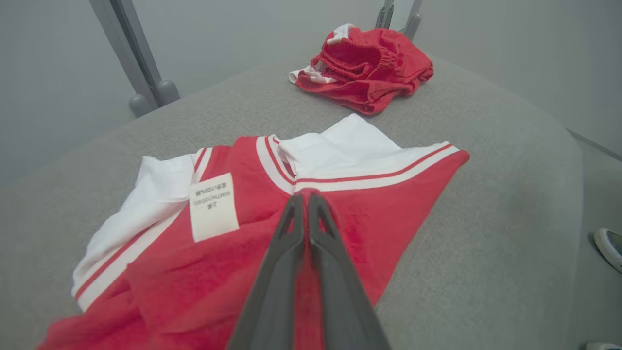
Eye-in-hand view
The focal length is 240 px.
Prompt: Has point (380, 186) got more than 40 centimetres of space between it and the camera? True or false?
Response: false

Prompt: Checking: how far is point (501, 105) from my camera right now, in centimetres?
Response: 36.4

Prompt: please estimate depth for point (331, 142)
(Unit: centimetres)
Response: 24.5

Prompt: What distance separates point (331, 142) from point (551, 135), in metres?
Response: 0.342

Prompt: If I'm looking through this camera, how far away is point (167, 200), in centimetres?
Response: 17.3

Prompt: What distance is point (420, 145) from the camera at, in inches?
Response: 11.0

